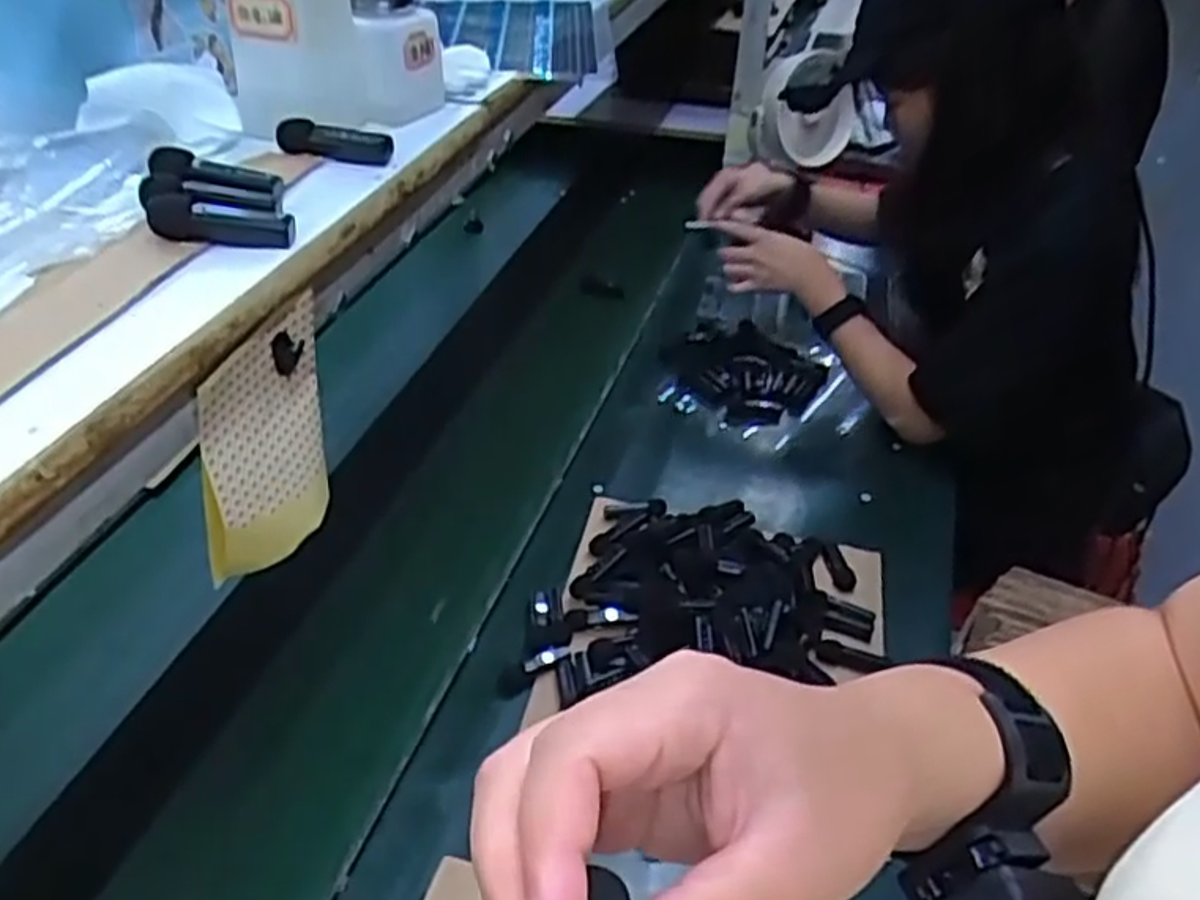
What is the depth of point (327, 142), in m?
0.531
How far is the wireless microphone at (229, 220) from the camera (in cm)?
45.2
